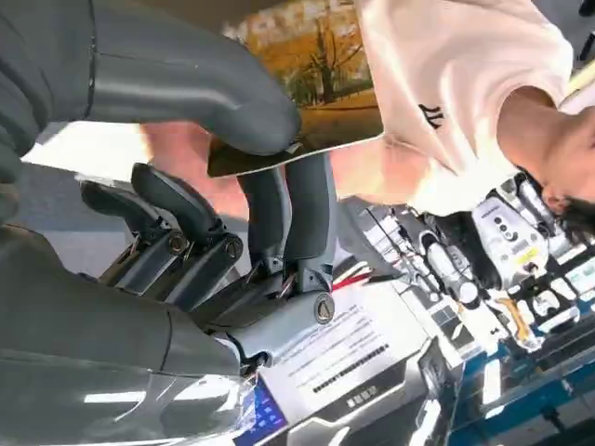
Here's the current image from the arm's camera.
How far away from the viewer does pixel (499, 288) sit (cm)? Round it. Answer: 185 centimetres
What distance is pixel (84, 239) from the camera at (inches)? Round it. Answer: 81 inches
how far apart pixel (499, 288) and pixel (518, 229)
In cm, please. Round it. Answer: 28 centimetres
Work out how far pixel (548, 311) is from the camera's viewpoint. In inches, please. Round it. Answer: 72 inches
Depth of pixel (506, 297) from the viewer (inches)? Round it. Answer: 75 inches
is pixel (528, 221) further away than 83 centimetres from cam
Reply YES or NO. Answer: YES
